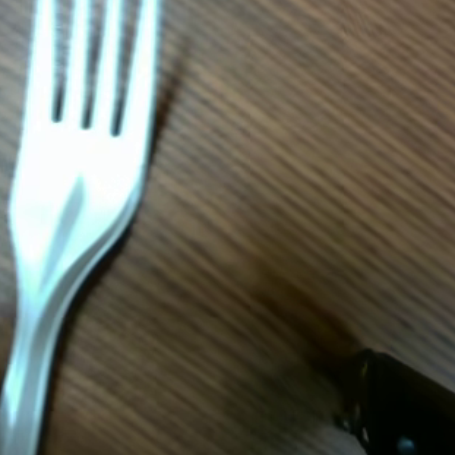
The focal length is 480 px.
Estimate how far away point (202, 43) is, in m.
0.10
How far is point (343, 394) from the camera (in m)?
0.10
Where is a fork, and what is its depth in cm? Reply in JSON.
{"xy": [79, 174], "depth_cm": 10.1}
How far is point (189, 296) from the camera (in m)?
0.10
